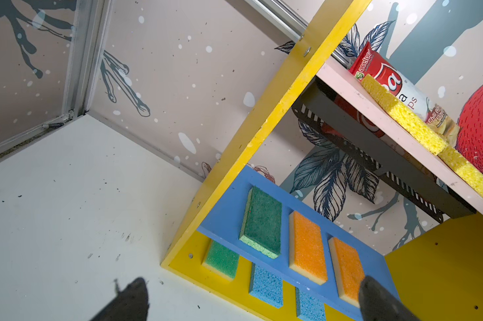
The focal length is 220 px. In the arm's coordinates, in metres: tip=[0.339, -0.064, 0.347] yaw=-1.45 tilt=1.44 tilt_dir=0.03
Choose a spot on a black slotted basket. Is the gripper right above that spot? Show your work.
Black slotted basket: pixel (382, 158)
Spot straight below the gripper: below the image
Gap right in the image ≈ 0.257 m
Gap up in the image ≈ 0.260 m
Image right, in the arm's axes = (cos(yaw), sin(yaw)) = (cos(-1.45), sin(-1.45)) = (0.121, -0.993)
Image up, in the arm's axes = (-sin(yaw), cos(yaw)) = (0.993, 0.121)
Move = gap right × image right + gap up × image up = 0.257 × (0.121, -0.993) + 0.260 × (0.993, 0.121) = (0.289, -0.224) m
Goal = tip + move = (0.339, -0.064) + (0.289, -0.224) = (0.628, -0.288) m
Distance to move = √(0.289² + (-0.224)²) = 0.366 m
Lined up (within 0.02 m)? 0.366 ≥ 0.02, so no
